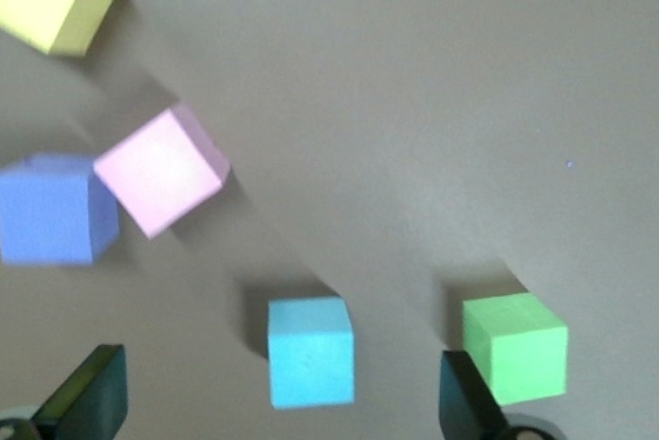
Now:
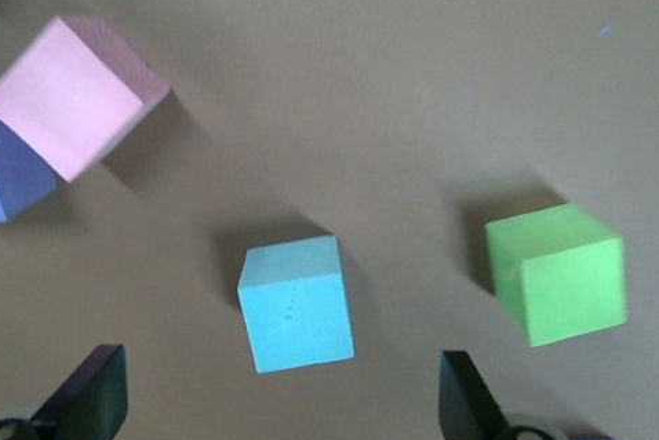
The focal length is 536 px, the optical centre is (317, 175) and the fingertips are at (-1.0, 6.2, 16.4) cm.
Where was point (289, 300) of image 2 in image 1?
[308, 349]
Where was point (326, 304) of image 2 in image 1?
[337, 355]
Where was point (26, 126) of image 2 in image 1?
[125, 190]
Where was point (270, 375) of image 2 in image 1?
[283, 412]
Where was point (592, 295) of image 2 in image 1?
[542, 369]
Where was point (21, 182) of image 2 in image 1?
[103, 231]
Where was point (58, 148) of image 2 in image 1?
[147, 210]
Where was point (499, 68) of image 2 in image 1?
[488, 181]
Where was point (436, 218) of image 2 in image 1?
[425, 292]
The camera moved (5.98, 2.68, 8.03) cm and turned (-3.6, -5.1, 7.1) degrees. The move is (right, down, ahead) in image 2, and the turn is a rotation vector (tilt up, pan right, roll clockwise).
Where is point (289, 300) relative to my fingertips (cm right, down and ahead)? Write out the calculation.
In image 1: (308, 349)
Lens distortion: small
With the camera's turn undone = (308, 349) rotated by (3.6, 5.1, -7.1) degrees = (375, 310)
Parallax in x = 375 − 289 = 86 px
Pixels from centre = 375 − 317 = 58 px
Depth = (focal length × move right − pixels from centre × move ahead) / parallax = (536 × 5.98 − 58 × 8.03) / 86 = (3205.28 − 465.74) / 86 = 2739.54 / 86 = 31.9 cm
Right of the camera = (x − centre x) × depth / focal length = (289 − 317) × 31.9 / 536 = -1.7 cm
Down from the camera = (y − centre y) × depth / focal length = (300 − 175) × 31.9 / 536 = 7.4 cm
From the fingertips = (right, down, depth) − fingertips = (-1.7, 7.4, 31.9) − (-1.0, 6.2, 16.4) = (-0.7, 1.2, 15.5) cm
Would closing now pinch that exact spot? no
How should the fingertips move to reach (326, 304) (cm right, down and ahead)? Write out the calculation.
In image 1: (337, 355)
Lens distortion: small
With the camera's turn undone = (337, 355) rotated by (3.6, 5.1, -7.1) degrees = (404, 313)
Parallax in x = 404 − 326 = 78 px
Pixels from centre = 404 − 317 = 87 px
Depth = (focal length × move right − pixels from centre × move ahead) / parallax = (536 × 5.98 − 87 × 8.03) / 78 = (3205.28 − 698.61) / 78 = 2506.67 / 78 = 32.1 cm
Right of the camera = (x − centre x) × depth / focal length = (326 − 317) × 32.1 / 536 = 0.5 cm
Down from the camera = (y − centre y) × depth / focal length = (304 − 175) × 32.1 / 536 = 7.7 cm
From the fingertips = (right, down, depth) − fingertips = (0.5, 7.7, 32.1) − (-1.0, 6.2, 16.4) = (1.5, 1.5, 15.7) cm
Would closing now pinch that exact spot? no
